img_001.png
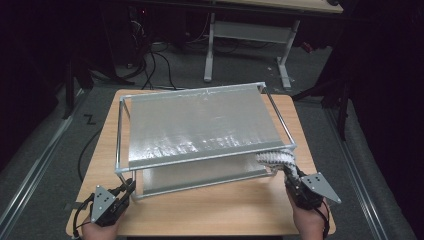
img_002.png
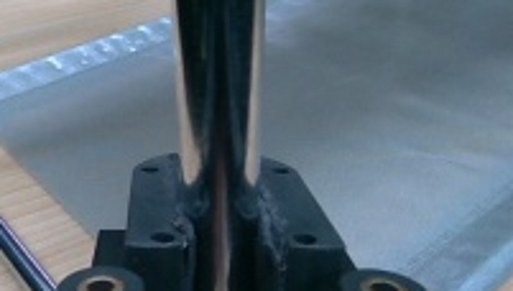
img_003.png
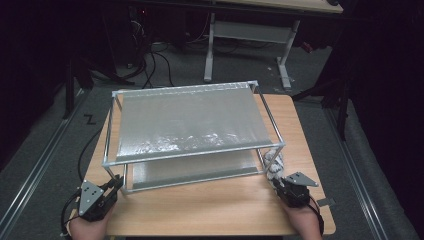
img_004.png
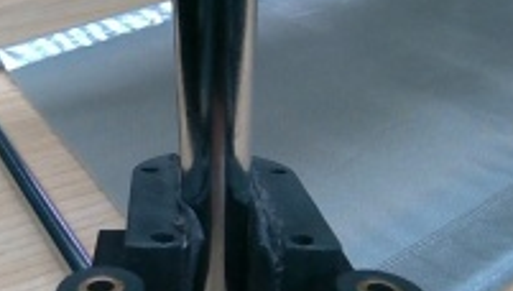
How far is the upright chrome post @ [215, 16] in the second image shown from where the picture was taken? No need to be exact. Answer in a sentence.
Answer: In camera coordinates, the upright chrome post @ [215, 16] in the second image shown has a depth of 7 centimetres.
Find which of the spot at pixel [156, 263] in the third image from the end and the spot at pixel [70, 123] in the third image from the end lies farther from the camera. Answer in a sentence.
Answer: Of the spot at pixel [156, 263] in the third image from the end and the spot at pixel [70, 123] in the third image from the end, the one with the larger depth is the spot at pixel [70, 123] in the third image from the end.
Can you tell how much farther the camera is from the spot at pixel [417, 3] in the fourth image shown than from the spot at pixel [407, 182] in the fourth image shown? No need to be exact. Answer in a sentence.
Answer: The spot at pixel [417, 3] in the fourth image shown is more remote from the camera than the spot at pixel [407, 182] in the fourth image shown by 16 centimetres.
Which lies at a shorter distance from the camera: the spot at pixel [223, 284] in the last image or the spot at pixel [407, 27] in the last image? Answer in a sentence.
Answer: The nearer to the camera, of the spot at pixel [223, 284] in the last image and the spot at pixel [407, 27] in the last image, is the spot at pixel [223, 284] in the last image.
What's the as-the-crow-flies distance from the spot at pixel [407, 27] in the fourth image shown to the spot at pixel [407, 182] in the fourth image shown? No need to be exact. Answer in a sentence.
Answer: The 3D distance between the spot at pixel [407, 27] in the fourth image shown and the spot at pixel [407, 182] in the fourth image shown comes to 16 centimetres.
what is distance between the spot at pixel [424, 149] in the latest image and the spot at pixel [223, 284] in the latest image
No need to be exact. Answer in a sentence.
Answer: The distance separating the spot at pixel [424, 149] in the latest image and the spot at pixel [223, 284] in the latest image is roughly 19 centimetres.
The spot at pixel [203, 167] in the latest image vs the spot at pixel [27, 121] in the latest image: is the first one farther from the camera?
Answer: no
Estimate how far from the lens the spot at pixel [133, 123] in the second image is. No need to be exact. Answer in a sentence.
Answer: Measured from the camera, the spot at pixel [133, 123] in the second image is 29 centimetres away.
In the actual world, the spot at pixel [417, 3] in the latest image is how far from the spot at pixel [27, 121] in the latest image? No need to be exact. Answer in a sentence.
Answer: The spot at pixel [417, 3] in the latest image and the spot at pixel [27, 121] in the latest image sit about 27 centimetres from each other.
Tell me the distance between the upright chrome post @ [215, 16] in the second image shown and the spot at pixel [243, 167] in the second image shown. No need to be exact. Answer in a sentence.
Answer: The 3D distance between the upright chrome post @ [215, 16] in the second image shown and the spot at pixel [243, 167] in the second image shown comes to 2 centimetres.
